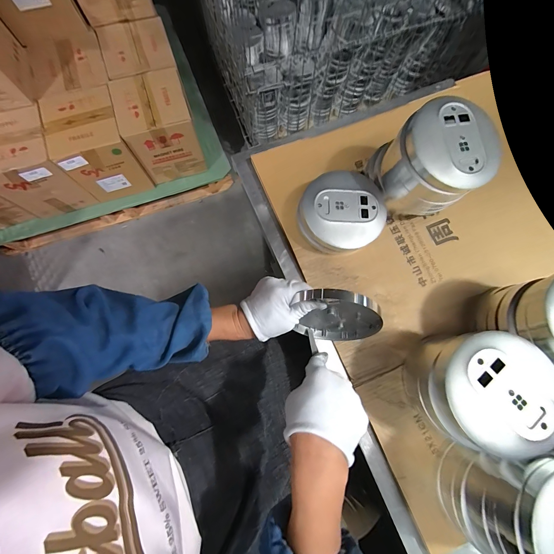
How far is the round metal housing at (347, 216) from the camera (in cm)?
45.0
